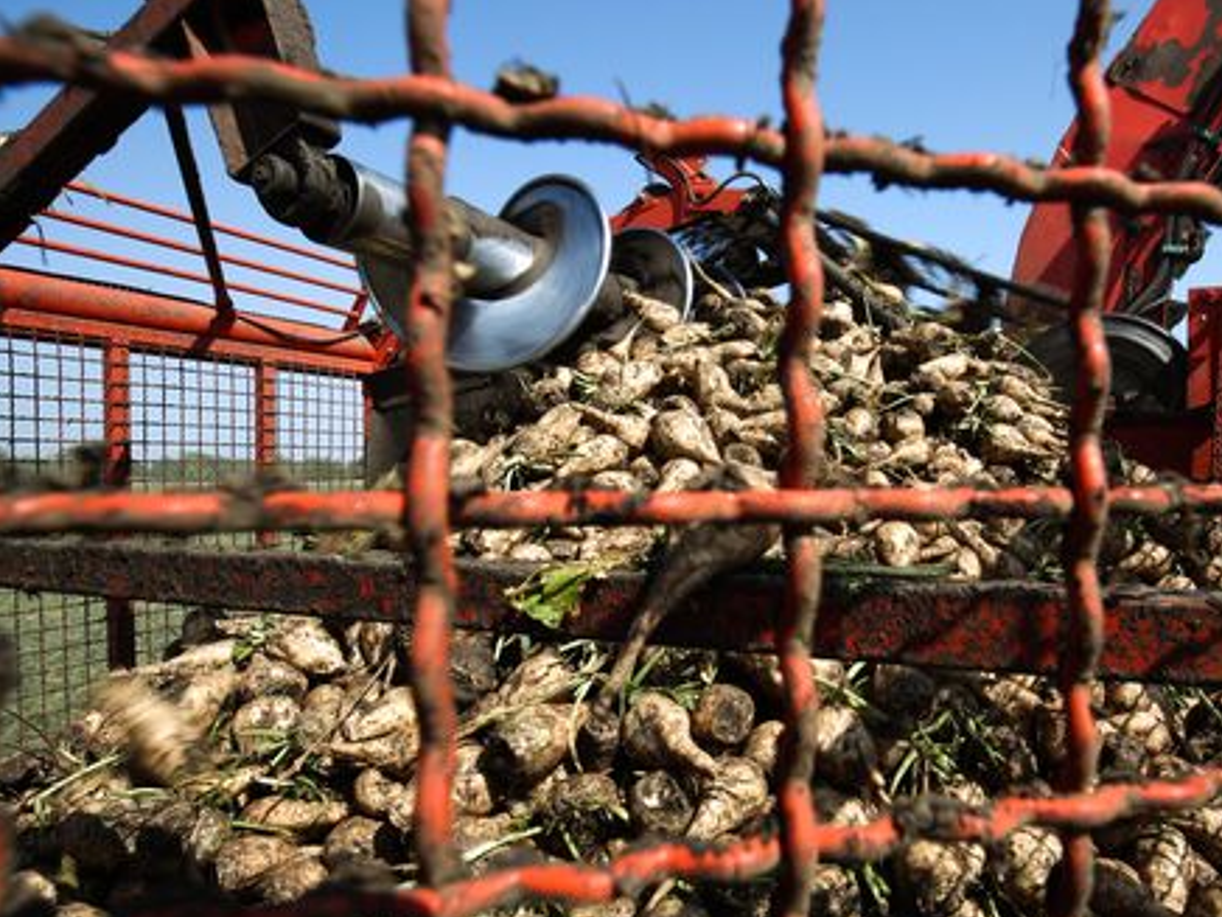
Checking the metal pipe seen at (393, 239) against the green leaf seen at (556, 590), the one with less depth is the green leaf.
